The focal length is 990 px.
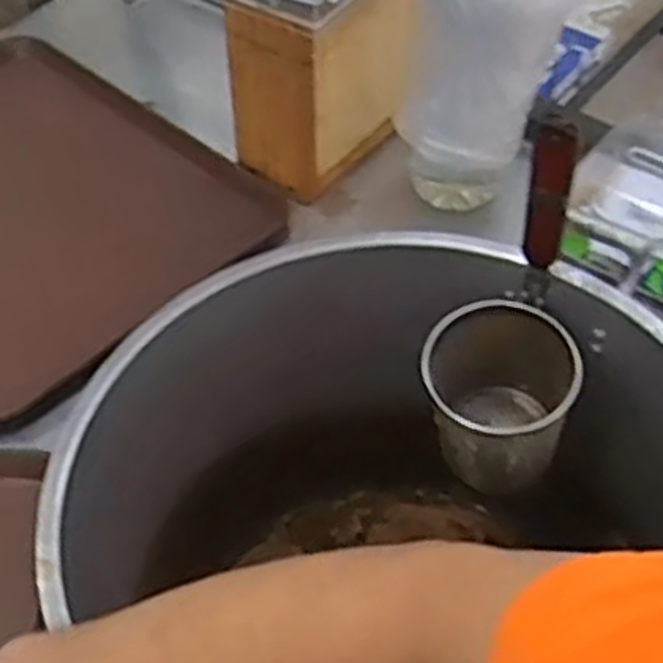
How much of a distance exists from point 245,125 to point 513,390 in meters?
0.350

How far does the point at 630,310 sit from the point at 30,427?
0.476 m

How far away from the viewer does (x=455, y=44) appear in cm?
79.3

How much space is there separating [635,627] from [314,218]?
0.675 metres

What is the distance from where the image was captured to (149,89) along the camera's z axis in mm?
1273

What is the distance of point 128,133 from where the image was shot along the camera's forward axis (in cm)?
98.0

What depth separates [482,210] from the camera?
94.6 centimetres

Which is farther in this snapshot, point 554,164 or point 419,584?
point 554,164

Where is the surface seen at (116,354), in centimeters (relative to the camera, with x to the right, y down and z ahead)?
(-16.2, 1.7, 74.9)

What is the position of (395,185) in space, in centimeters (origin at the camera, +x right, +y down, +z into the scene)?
(6.4, -14.6, 97.8)

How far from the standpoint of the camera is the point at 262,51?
33.49 inches

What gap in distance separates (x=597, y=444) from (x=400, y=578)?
50.0cm

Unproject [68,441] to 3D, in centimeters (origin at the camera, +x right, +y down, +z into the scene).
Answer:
(-18.6, 7.7, 70.8)

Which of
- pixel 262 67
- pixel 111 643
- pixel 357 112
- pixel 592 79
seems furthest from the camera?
pixel 592 79

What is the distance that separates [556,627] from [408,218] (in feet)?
2.235

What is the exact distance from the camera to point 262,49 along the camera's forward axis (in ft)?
2.788

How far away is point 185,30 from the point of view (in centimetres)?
120.3

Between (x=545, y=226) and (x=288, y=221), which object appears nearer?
(x=545, y=226)

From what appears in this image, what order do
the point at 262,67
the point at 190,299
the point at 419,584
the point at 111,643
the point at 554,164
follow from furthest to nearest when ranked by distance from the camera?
the point at 262,67 → the point at 190,299 → the point at 554,164 → the point at 111,643 → the point at 419,584

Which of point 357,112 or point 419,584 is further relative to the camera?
point 357,112

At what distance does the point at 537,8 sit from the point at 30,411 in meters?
0.517

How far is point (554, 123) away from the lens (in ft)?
2.197

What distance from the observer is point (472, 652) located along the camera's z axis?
15.24 inches
